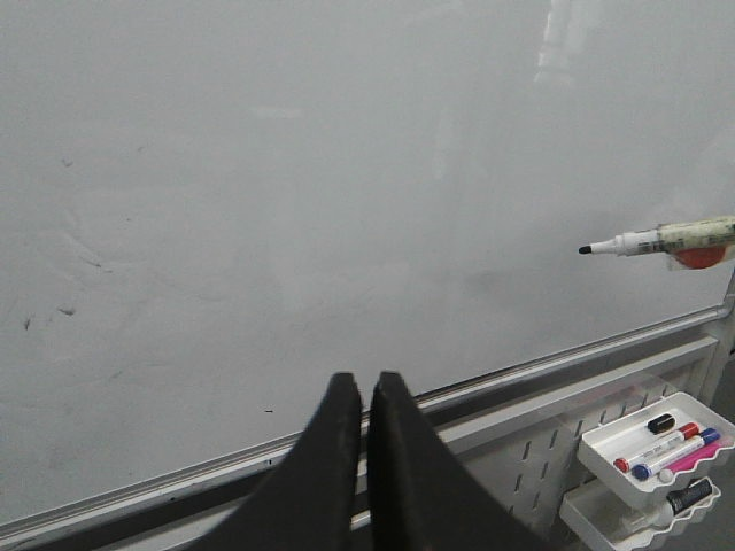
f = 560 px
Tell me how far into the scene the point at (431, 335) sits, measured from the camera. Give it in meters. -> around 0.427 m
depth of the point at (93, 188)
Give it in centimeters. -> around 26.7 cm
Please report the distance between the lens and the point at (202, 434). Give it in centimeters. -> around 35.0 cm
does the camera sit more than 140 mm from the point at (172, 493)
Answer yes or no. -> yes
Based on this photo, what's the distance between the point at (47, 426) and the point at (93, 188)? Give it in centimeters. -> around 12.9 cm
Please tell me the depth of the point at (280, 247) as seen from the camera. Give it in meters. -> around 0.330 m
